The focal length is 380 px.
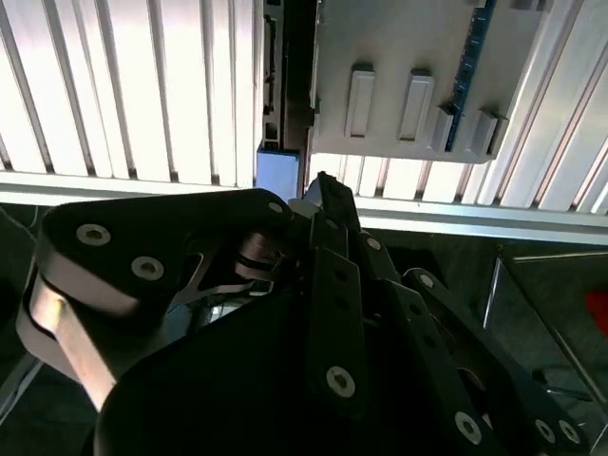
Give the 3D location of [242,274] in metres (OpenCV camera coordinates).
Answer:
(-0.017, 0.014, 0.109)

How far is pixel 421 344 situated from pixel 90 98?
1.126ft

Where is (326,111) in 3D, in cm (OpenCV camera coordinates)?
(2.0, -9.6, 31.5)

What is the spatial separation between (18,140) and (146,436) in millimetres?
390

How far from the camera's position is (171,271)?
7.6cm

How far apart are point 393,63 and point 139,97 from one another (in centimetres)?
21.3

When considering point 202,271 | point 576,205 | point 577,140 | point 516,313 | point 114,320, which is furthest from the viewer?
point 516,313

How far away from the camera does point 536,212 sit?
374 mm

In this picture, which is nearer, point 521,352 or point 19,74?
point 19,74

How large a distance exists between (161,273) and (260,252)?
0.124 feet

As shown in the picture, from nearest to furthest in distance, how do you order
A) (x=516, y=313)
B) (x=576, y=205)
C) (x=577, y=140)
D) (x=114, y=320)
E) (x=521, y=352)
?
(x=114, y=320), (x=577, y=140), (x=576, y=205), (x=516, y=313), (x=521, y=352)

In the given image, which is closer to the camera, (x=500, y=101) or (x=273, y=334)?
(x=273, y=334)

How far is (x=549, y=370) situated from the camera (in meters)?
1.640

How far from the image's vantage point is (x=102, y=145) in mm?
343

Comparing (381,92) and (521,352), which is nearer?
(381,92)

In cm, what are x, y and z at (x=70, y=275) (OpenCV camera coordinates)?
(-4.3, 0.9, 6.9)

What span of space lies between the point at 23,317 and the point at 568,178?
41.9 centimetres

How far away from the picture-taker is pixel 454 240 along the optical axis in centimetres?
137.6

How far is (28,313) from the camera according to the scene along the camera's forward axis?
0.083m

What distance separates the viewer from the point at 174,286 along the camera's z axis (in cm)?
7.3

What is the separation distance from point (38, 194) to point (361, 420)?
1.367ft

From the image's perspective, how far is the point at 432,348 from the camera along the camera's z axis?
81mm

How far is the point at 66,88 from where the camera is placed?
31.5cm
